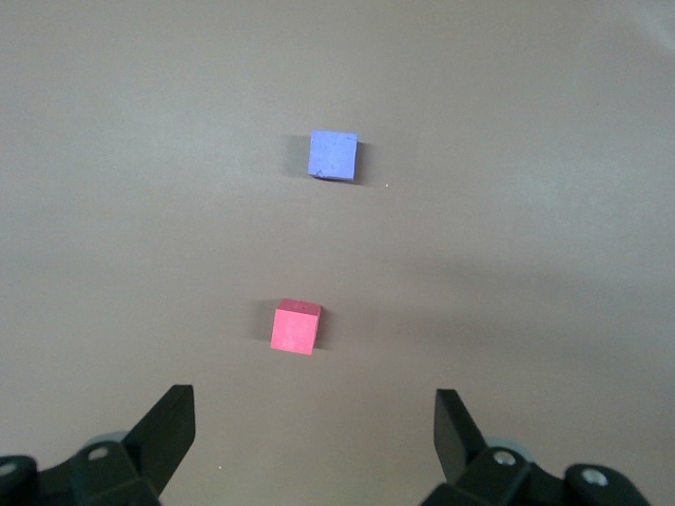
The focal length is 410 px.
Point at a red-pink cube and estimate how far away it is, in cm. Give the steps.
Pixel: (296, 316)
Edge pixels: (291, 351), (300, 301)
Apparent size = sqrt((300 - 291)**2 + (351 - 301)**2) = 51 px
Physical size ~ 7.7 cm
Distance from the camera = focal length * physical size / apparent size = 410 * 7.7 / 51 = 61.9 cm
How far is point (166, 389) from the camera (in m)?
0.65
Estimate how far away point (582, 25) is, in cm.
56.8
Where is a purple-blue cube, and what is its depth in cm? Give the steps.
Pixel: (333, 148)
Edge pixels: (330, 179), (334, 131)
Apparent size = sqrt((334 - 330)**2 + (179 - 131)**2) = 48 px
Physical size ~ 6.2 cm
Distance from the camera = focal length * physical size / apparent size = 410 * 6.2 / 48 = 53.0 cm
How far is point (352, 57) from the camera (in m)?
0.58
